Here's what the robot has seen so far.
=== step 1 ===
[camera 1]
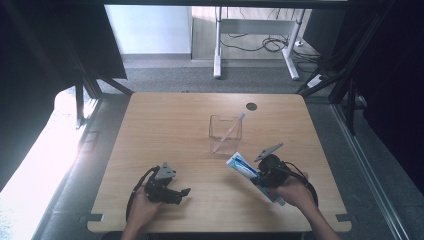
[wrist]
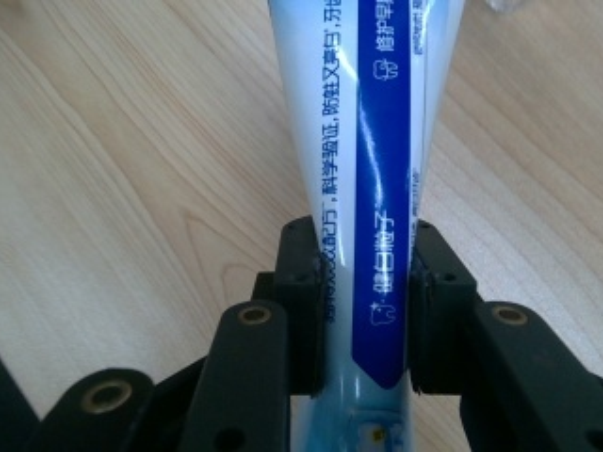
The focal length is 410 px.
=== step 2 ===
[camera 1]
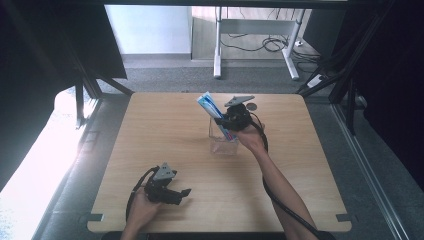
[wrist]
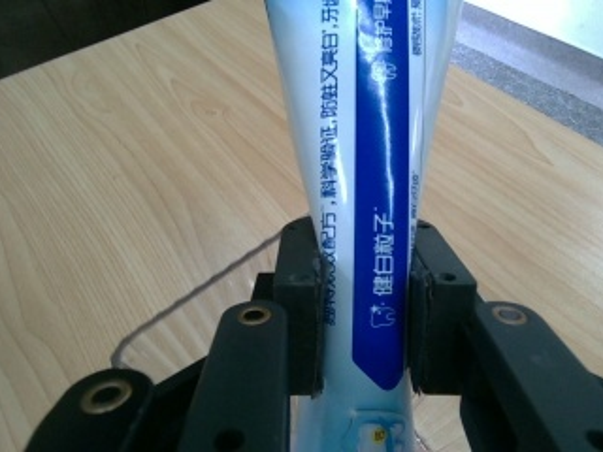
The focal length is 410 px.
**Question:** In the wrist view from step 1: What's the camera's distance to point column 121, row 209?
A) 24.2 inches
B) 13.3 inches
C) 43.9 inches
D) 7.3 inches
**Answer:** D

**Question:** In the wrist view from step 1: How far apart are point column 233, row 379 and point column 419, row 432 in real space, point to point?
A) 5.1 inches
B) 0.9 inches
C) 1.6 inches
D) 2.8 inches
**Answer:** A

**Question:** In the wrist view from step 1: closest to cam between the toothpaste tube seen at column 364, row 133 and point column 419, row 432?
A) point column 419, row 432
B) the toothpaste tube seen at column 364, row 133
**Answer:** B

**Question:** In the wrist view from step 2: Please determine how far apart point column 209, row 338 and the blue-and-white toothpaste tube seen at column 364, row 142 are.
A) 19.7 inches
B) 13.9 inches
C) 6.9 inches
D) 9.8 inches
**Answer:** C

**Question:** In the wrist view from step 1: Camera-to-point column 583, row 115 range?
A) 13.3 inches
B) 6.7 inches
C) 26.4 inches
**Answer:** B

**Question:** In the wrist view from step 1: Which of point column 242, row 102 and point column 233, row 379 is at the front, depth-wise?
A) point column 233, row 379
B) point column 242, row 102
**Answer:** A

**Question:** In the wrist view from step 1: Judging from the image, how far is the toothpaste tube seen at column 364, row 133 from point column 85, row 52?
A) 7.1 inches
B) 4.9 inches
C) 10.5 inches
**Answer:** A

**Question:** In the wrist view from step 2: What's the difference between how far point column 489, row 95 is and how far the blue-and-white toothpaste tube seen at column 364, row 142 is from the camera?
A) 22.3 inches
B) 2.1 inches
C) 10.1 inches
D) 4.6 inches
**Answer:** C

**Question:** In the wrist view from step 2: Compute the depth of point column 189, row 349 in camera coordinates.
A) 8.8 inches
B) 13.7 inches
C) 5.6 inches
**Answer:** A

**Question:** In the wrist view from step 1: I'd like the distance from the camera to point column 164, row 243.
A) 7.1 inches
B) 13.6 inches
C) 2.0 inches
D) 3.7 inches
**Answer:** A

